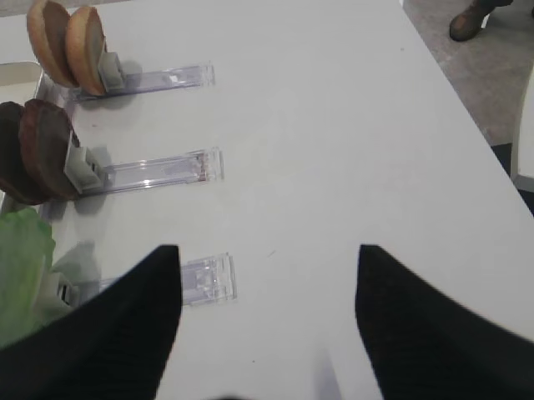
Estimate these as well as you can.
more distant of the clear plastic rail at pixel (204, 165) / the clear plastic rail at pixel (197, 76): the clear plastic rail at pixel (197, 76)
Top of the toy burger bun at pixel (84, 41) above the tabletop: 9.1cm
